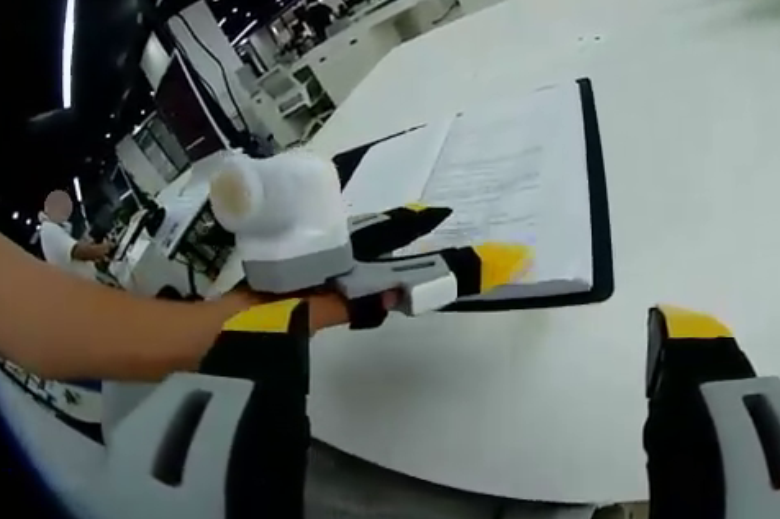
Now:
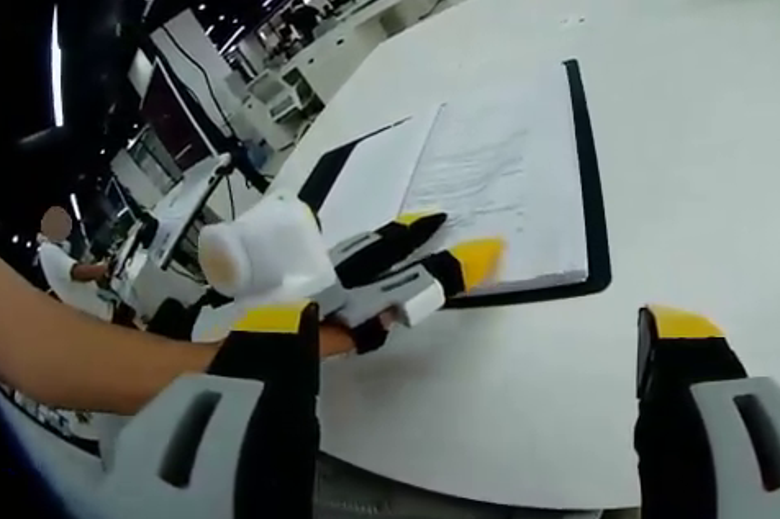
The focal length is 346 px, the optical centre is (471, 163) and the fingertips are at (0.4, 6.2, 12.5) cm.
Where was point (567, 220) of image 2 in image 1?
[576, 232]
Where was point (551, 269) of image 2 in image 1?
[559, 276]
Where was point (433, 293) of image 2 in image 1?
[445, 285]
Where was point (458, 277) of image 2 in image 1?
[472, 281]
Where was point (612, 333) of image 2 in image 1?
[614, 339]
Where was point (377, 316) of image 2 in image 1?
[381, 294]
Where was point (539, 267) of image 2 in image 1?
[548, 275]
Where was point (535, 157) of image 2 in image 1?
[548, 173]
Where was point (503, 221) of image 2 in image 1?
[516, 231]
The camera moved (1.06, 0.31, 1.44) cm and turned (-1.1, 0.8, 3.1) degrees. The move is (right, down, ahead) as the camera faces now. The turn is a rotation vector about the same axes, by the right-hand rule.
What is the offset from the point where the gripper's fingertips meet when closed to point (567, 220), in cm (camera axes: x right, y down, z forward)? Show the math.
In image 1: (576, 232)
Lens distortion: small
Corrected for the turn = (576, 232) rotated by (1.1, -0.8, -3.1) degrees = (574, 219)
Disparity in x = 574 - 567 = 7 px, too small to triangulate
Depth ≈ 24.2 cm
Right of the camera ≈ 7.0 cm
Down from the camera ≈ 4.1 cm
From the fingertips = (right, down, depth) - fingertips = (7.0, 4.1, 24.2) - (0.4, 6.2, 12.5) = (6.6, -2.1, 11.7) cm
Between the fingers? no
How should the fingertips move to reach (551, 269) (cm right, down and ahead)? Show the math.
In image 1: (559, 276)
Lens distortion: small
Corrected for the turn = (559, 276) rotated by (1.1, -0.8, -3.1) degrees = (559, 264)
Disparity in x = 559 - 551 = 8 px, too small to triangulate
Depth ≈ 21.9 cm
Right of the camera ≈ 5.3 cm
Down from the camera ≈ 7.1 cm
From the fingertips = (right, down, depth) - fingertips = (5.3, 7.1, 21.9) - (0.4, 6.2, 12.5) = (4.9, 0.9, 9.4) cm
Between the fingers? no
